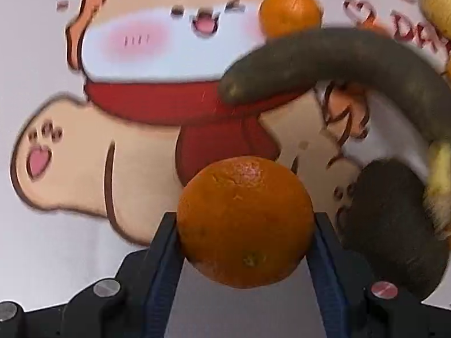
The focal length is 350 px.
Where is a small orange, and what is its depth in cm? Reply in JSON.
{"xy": [247, 222], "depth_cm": 9.8}
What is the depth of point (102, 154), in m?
0.179
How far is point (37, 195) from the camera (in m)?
0.162
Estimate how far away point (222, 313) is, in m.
0.157
